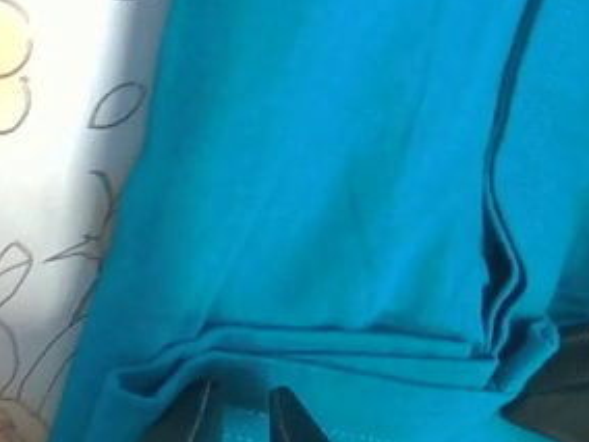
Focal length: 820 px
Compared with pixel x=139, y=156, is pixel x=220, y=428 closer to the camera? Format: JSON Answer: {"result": false}
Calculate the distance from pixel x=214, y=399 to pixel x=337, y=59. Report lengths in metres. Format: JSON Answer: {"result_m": 0.062}
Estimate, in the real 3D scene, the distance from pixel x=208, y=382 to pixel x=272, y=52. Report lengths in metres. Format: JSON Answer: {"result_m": 0.056}
